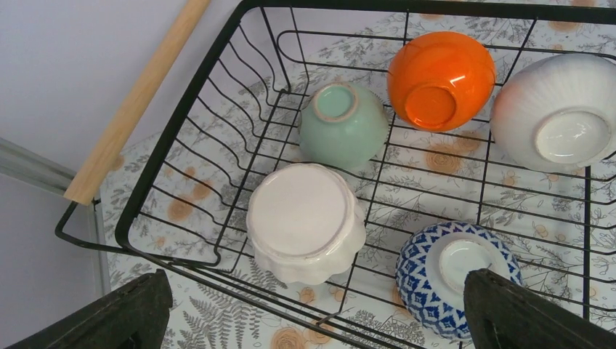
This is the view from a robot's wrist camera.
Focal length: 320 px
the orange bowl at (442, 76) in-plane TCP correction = Right: 13.0 cm, up: 2.6 cm.
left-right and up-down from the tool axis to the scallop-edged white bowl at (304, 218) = Left: 0.9 cm, down: 11.1 cm.
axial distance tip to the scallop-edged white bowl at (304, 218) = 20.9 cm.
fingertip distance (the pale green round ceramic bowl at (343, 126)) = 28.1 cm.
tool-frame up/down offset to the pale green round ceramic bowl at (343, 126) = Down: 3.2 cm.
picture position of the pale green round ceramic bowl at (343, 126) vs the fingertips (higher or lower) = Higher.
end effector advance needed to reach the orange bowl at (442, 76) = 26.2 cm.
